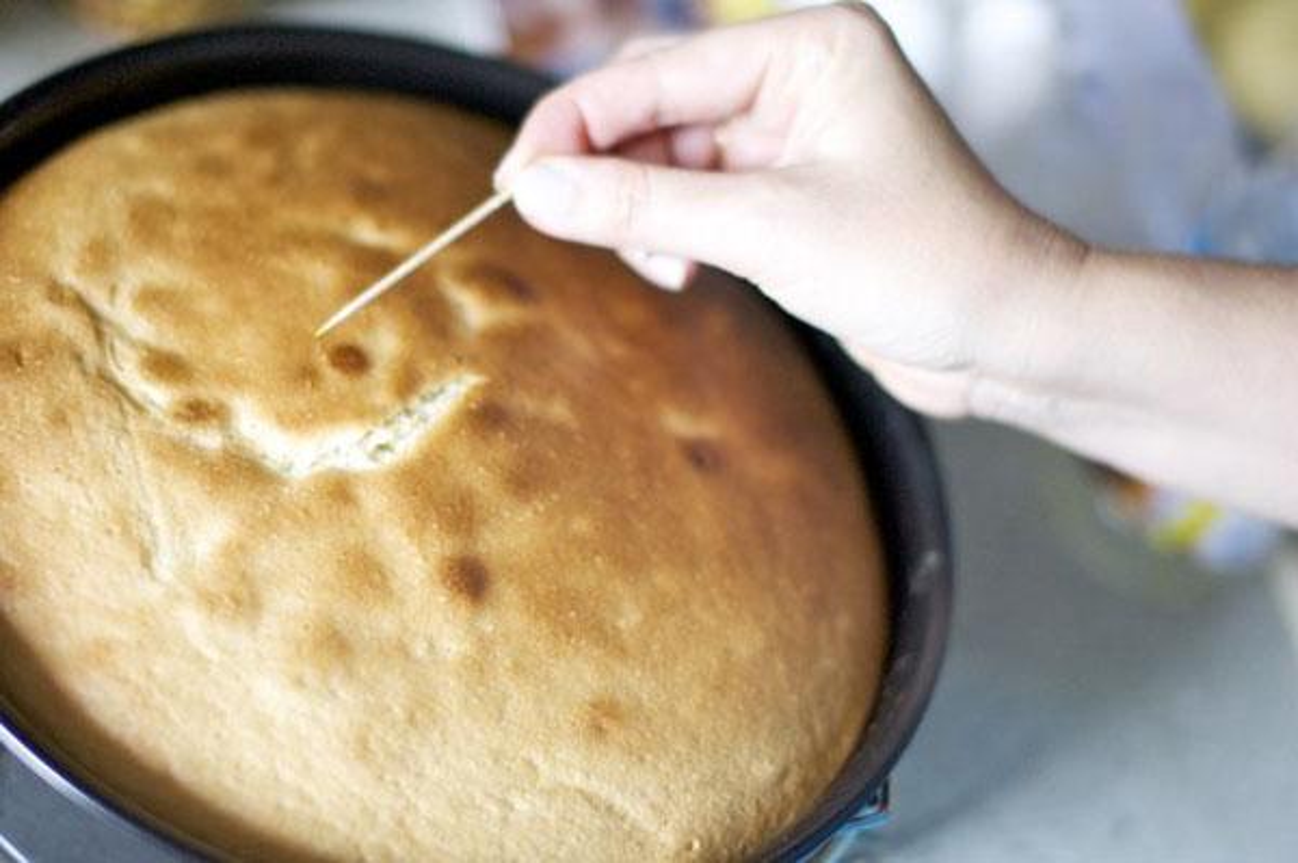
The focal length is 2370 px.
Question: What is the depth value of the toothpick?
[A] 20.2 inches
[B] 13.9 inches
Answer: A

